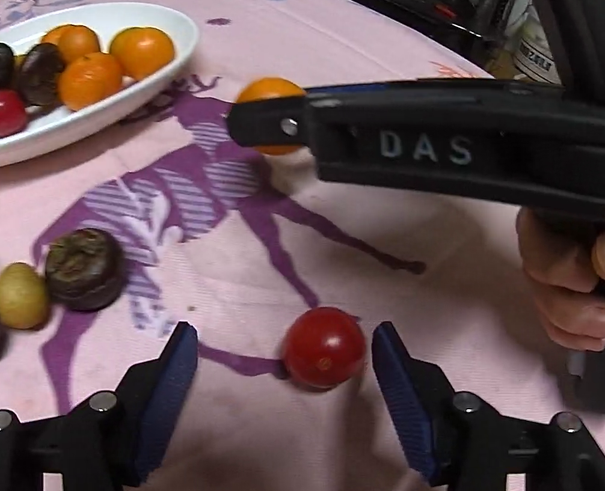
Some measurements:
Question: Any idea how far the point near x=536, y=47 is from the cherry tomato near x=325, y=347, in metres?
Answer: 1.347

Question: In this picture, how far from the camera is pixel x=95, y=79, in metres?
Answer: 0.183

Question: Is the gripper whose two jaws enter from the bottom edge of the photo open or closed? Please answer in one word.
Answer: Open

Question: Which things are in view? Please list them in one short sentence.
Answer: In view are a red tomato, small orange, dark and yellowish round items resembling produce, a white plate, a patterned pink and purple tablecloth, black gripper parts, a black device marked "DAS", part of a hand and a container in the background.

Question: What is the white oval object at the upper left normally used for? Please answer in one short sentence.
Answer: It is normally used for holding or serving food.

